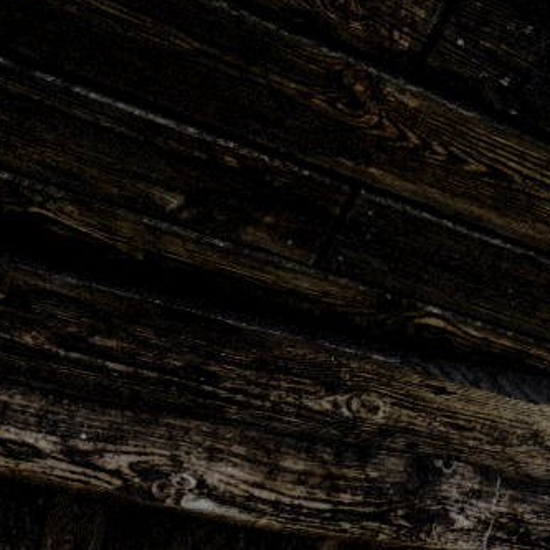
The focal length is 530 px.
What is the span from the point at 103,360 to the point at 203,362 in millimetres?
310

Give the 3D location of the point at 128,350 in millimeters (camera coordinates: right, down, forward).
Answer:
(-456, 242, 1656)

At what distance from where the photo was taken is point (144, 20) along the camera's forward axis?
1216 millimetres

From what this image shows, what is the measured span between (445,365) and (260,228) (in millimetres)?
805

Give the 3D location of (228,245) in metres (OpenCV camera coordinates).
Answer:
(-0.13, -0.08, 1.56)

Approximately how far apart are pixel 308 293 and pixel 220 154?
521mm

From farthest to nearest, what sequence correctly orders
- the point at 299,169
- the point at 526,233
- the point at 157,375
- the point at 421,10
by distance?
1. the point at 157,375
2. the point at 526,233
3. the point at 299,169
4. the point at 421,10

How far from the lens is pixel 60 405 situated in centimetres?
171

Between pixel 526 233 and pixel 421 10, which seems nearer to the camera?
pixel 421 10

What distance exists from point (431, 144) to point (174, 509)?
58.0 inches

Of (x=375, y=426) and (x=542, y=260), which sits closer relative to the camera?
(x=542, y=260)

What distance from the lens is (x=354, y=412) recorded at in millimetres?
1804

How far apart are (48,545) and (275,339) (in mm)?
1286

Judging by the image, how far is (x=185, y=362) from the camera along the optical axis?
1.69 metres

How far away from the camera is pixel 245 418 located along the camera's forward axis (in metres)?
1.79

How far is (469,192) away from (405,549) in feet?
5.02

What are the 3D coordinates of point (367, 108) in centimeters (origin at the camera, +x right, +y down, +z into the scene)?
(23, -41, 133)

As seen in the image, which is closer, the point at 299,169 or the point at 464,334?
the point at 299,169

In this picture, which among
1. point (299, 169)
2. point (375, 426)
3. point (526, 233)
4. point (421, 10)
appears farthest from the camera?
point (375, 426)

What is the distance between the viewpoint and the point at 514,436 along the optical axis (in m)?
1.88

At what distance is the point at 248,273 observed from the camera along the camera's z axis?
1.62 m

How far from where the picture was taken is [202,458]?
1.76 m

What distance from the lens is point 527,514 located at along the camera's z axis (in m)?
1.97
